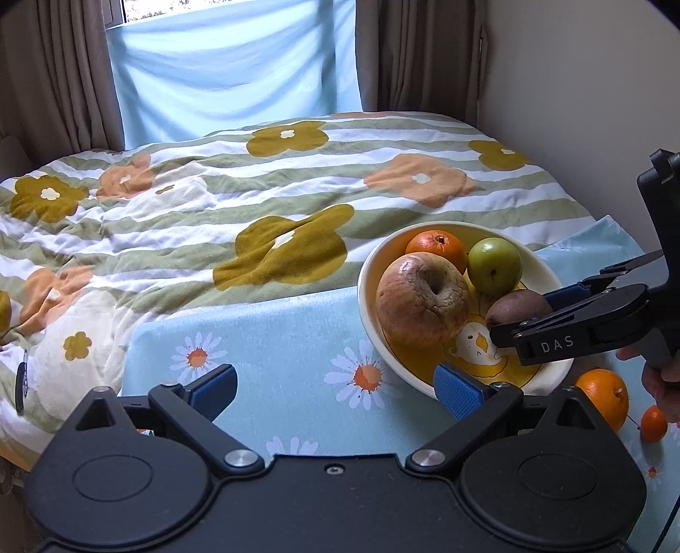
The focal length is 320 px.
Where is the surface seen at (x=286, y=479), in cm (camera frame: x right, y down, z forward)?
(-1.0, 3.7, 5.6)

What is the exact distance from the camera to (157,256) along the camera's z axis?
63.2 centimetres

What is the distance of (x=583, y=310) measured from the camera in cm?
13.8

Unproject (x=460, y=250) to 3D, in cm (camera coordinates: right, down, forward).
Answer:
(11.2, -4.0, 26.7)

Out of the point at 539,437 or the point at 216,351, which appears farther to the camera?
the point at 216,351

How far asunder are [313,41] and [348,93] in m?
0.317

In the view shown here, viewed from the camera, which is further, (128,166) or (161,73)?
(161,73)

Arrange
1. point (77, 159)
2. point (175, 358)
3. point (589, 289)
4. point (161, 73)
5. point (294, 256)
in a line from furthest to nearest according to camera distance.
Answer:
point (161, 73), point (77, 159), point (294, 256), point (175, 358), point (589, 289)

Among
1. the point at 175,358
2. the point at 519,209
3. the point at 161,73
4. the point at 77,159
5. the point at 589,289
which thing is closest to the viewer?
the point at 589,289

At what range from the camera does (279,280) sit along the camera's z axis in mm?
547

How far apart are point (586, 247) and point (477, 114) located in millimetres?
1209

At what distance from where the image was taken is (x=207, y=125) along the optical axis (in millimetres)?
1230

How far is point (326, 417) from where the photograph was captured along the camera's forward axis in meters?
0.221

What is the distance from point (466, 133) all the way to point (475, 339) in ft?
3.543

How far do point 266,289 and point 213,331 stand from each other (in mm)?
262

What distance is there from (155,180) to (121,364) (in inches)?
25.52

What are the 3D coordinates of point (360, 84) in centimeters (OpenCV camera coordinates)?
(11.3, -95.6, 121.2)

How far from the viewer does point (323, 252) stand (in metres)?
0.582

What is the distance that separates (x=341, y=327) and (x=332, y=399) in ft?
0.215

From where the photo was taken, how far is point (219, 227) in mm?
682

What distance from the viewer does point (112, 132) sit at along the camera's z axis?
40.96 inches

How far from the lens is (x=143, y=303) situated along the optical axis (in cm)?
52.6

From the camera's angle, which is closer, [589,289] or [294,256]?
[589,289]
